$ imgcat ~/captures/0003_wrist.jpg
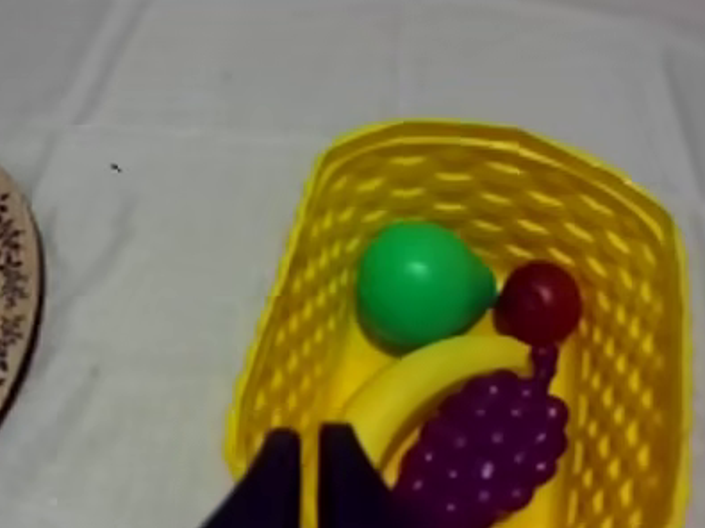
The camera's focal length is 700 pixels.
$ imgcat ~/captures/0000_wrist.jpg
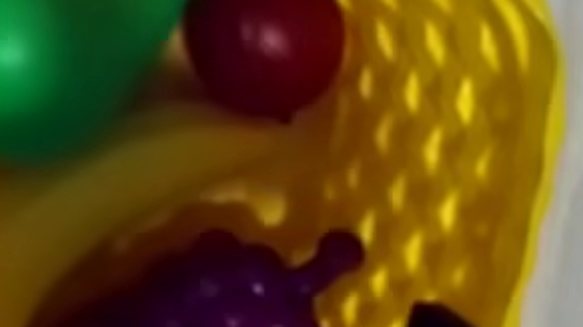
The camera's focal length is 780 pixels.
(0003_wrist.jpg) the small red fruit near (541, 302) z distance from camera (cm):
35.4
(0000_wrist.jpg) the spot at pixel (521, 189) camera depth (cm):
18.8
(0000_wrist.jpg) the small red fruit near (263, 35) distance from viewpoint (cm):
21.3
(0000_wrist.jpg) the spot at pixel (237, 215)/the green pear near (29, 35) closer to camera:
green pear near (29, 35)
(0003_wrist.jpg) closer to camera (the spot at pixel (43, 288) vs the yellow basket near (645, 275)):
yellow basket near (645, 275)
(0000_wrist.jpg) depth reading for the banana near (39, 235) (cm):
21.8
